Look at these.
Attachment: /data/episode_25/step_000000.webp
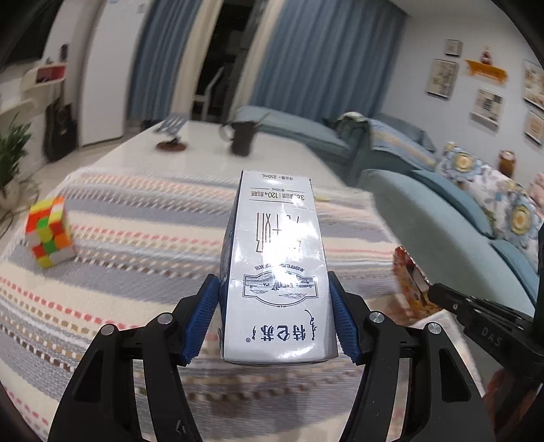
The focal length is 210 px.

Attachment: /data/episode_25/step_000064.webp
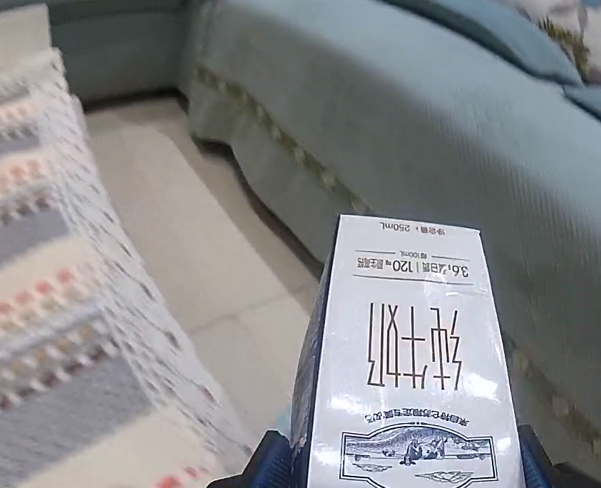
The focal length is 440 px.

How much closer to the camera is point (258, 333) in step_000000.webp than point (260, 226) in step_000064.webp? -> 82.8cm
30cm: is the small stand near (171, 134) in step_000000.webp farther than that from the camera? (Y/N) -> Y
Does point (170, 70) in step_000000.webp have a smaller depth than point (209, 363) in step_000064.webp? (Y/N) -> N
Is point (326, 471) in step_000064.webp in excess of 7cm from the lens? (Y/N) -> Y
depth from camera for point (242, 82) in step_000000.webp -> 172.7cm
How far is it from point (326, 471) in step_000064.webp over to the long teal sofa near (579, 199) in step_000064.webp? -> 46.2cm
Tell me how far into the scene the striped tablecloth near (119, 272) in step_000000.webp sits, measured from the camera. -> 17.6cm
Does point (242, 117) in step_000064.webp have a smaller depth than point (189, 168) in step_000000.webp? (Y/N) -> N
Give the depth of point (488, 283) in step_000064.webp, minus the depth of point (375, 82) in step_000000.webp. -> -170.5cm
